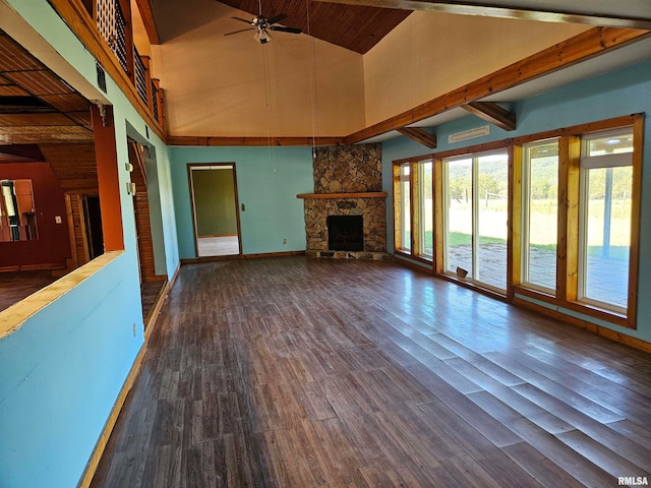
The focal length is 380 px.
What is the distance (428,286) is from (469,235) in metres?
1.01

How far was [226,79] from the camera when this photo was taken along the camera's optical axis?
8266 mm

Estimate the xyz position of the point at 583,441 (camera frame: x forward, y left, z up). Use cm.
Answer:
(225, -151, -116)

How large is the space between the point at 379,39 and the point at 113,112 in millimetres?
6078

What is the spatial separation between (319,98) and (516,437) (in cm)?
791

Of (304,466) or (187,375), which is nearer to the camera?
(304,466)

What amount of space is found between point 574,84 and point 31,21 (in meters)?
4.50

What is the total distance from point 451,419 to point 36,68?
345 cm

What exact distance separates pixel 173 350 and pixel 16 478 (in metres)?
2.52

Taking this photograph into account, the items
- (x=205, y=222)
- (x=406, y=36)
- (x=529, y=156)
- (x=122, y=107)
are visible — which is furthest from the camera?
(x=205, y=222)

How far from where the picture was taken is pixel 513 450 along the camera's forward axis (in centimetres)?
219

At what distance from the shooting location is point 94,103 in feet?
9.84

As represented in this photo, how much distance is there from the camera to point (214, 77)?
26.9ft

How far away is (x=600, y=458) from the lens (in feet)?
6.92

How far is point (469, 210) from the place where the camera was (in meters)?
5.93

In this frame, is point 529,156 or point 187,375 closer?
point 187,375

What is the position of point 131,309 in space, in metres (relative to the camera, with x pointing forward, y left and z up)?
(3.47, 1.76, -0.59)

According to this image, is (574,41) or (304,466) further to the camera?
(574,41)

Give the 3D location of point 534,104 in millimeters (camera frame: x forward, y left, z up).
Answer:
(4449, -2430, 1626)

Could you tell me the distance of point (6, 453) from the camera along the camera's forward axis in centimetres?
132

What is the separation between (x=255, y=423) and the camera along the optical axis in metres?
2.56

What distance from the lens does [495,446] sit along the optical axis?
2.23m

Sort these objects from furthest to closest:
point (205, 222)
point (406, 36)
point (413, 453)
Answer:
point (205, 222) > point (406, 36) > point (413, 453)
